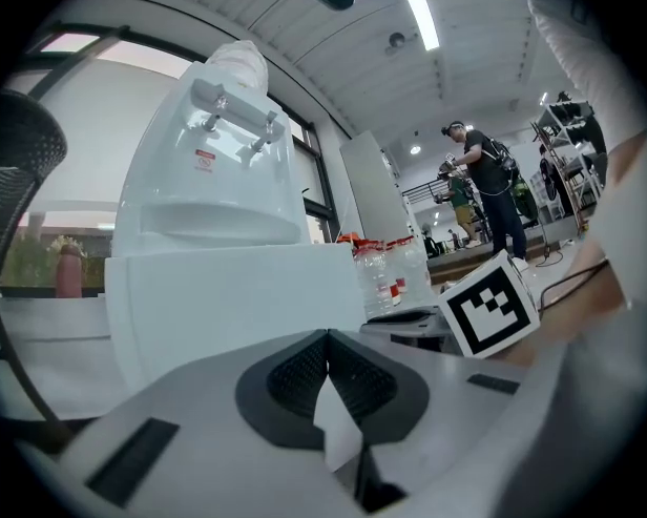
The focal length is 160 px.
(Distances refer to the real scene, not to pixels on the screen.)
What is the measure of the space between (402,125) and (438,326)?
3715 mm

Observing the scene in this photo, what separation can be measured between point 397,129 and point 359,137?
5.643 ft

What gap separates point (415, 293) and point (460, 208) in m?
2.536

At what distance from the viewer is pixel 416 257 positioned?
0.947 meters

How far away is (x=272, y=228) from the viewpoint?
0.718ft

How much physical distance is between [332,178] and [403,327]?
187.3 cm

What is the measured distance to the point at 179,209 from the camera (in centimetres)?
12.4

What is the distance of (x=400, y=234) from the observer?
1320 mm

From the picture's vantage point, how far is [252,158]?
0.275m

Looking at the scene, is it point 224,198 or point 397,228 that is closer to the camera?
point 224,198

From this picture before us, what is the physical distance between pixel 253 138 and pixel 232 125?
0.054 meters

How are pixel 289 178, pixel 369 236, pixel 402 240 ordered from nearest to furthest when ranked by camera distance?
pixel 289 178 < pixel 402 240 < pixel 369 236

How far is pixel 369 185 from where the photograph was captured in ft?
4.850

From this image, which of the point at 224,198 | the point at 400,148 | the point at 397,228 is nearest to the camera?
the point at 224,198

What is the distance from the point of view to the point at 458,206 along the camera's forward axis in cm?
225.9

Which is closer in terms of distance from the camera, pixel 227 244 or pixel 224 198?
pixel 227 244

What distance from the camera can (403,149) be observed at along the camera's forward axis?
4461 mm

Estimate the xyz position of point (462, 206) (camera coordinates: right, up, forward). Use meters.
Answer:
(2.495, 0.927, 2.216)

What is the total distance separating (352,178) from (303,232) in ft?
5.150

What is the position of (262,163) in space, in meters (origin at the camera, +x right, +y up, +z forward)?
(-0.131, 0.202, 0.293)

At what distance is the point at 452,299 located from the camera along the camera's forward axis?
10.9 centimetres

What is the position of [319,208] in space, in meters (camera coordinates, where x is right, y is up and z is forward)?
(-0.037, 0.513, 1.562)

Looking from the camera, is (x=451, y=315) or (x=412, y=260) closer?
(x=451, y=315)
